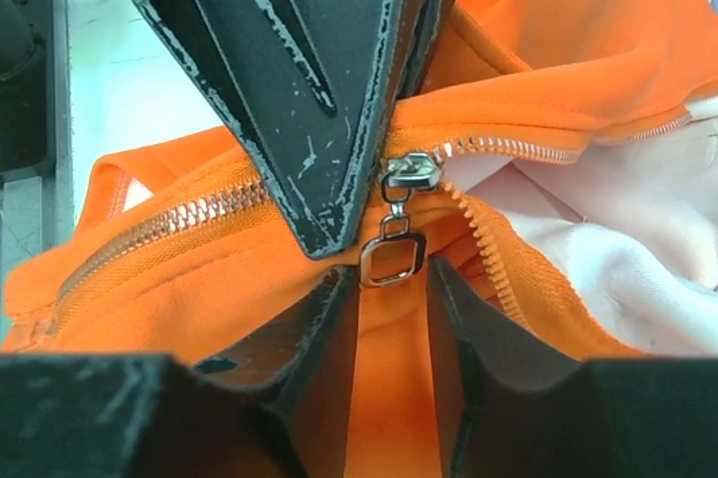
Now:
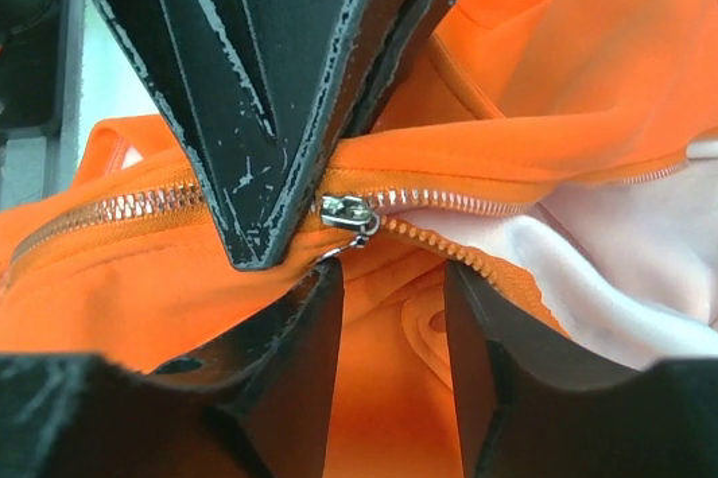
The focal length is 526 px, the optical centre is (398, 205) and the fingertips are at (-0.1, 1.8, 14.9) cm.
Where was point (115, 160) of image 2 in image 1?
[118, 195]
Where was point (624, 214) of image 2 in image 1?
[624, 183]
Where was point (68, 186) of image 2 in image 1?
[68, 222]
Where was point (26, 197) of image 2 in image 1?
[27, 235]
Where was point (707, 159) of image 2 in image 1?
[696, 121]
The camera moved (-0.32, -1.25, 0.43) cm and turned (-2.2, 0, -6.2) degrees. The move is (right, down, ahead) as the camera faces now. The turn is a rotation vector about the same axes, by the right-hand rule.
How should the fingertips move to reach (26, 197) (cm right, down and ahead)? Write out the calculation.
In image 1: (27, 235)
Lens distortion: small
Corrected for the turn = (27, 235) rotated by (2.2, 0, 6.2) degrees = (27, 175)
Disparity in y = 175 - 197 = -22 px
Pixels from centre = 175 - 205 = -30 px
Depth = (focal length · move down - pixels from centre · move ahead) / disparity = (526 · (-1.25) - (-30) · 0.43) / (-22) = (-657.5 - (-12.9)) / (-22) = -644.6 / (-22) = 29.3 cm
Right of the camera ≈ -21.0 cm
Down from the camera ≈ -0.5 cm
Offset = (right, down, depth) - fingertips = (-21.0, -0.5, 29.3) - (-0.1, 1.8, 14.9) = (-20.9, -2.3, 14.4) cm
If I closed now, would that point be between the fingertips? no
